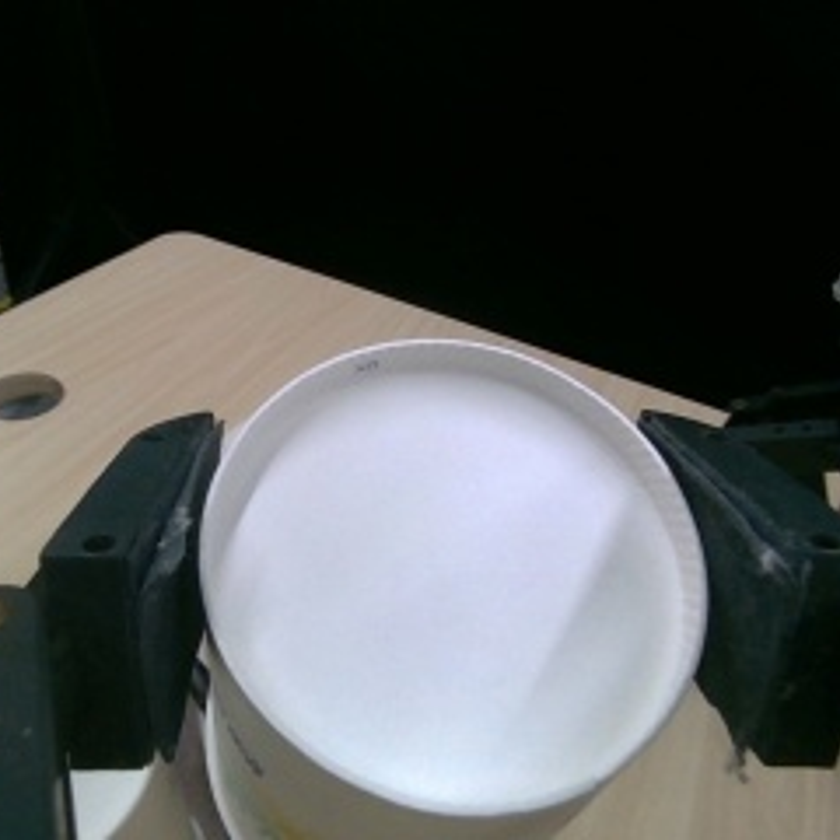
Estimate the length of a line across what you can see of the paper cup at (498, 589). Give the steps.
Actual size ≈ 5.2 cm
Edge pixels: (204, 589), (705, 589)
Size in the image = 705 - 204 = 501 px
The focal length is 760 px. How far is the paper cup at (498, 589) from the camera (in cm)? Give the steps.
Distance from the camera = focal length · actual size / size in the image = 760 · 5.2 / 501 = 7.9 cm
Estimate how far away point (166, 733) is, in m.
0.076
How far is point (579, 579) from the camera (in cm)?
8.4
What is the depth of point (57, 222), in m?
1.480
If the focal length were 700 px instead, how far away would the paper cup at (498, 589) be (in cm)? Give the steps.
Distance from the camera = focal length · actual size / size in the image = 700 · 5.2 / 501 = 7.3 cm
